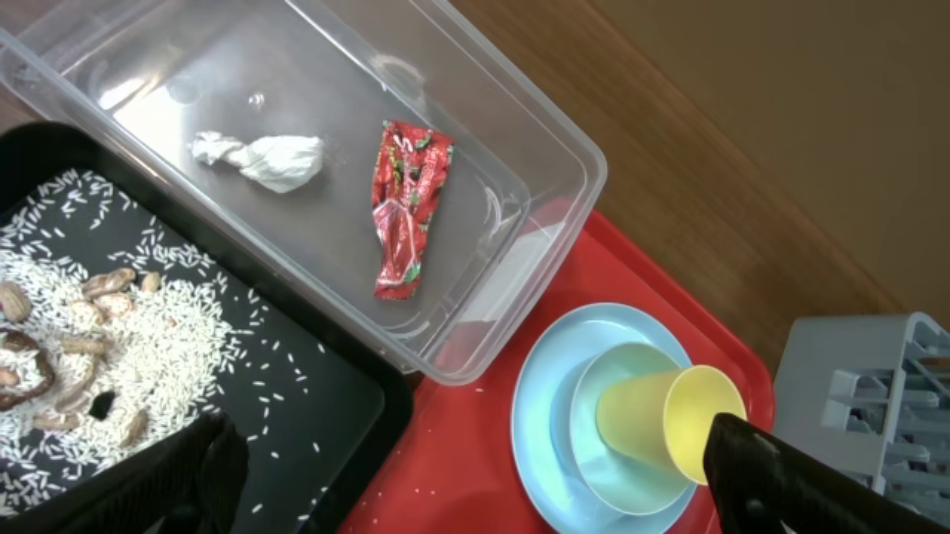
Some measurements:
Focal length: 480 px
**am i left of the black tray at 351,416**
no

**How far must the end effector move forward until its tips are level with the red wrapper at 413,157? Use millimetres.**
about 290 mm

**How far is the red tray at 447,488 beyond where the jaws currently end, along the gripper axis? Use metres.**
about 0.161 m

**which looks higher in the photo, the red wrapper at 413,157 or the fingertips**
the red wrapper at 413,157

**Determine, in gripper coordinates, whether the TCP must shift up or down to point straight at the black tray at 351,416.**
down

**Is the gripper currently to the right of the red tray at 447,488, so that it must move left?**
yes

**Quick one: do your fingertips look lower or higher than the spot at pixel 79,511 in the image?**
higher

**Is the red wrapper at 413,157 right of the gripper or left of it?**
left

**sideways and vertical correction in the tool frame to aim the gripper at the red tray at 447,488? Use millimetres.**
left 19 mm, down 212 mm

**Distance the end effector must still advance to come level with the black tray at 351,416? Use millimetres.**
about 172 mm

